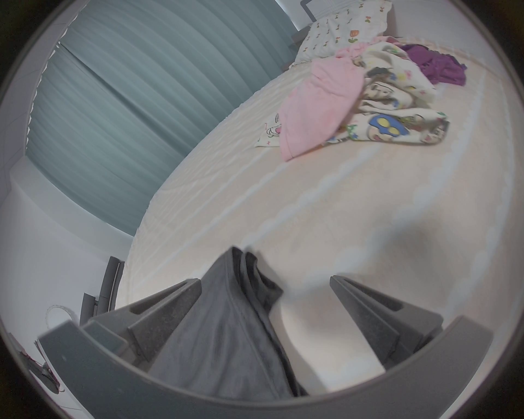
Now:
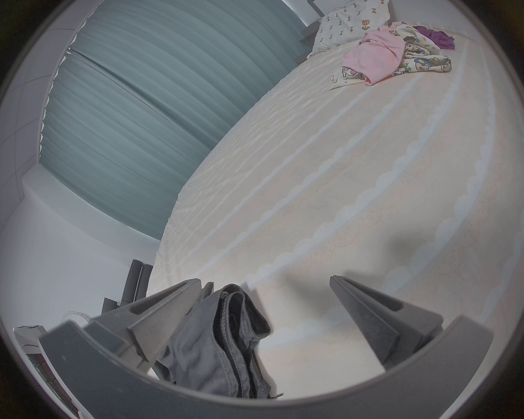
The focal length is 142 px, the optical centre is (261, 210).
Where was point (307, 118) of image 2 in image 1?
[218, 190]
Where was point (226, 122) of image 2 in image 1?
[201, 130]
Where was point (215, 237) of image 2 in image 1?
[147, 283]
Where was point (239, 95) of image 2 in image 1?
[216, 102]
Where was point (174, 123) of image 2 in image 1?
[151, 129]
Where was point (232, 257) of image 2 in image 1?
hidden
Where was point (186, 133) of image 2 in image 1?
[162, 139]
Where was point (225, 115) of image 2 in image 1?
[202, 122]
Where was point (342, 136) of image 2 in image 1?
[213, 247]
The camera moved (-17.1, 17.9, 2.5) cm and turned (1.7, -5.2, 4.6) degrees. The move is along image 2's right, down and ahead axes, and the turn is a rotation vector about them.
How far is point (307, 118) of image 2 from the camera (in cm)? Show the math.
Match in image 1: (218, 190)
Lens distortion: too large to triangulate
Depth ≈ 27.6 cm
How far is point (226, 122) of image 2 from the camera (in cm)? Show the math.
Match in image 1: (201, 130)
Lens distortion: too large to triangulate
Depth ≈ 123.7 cm
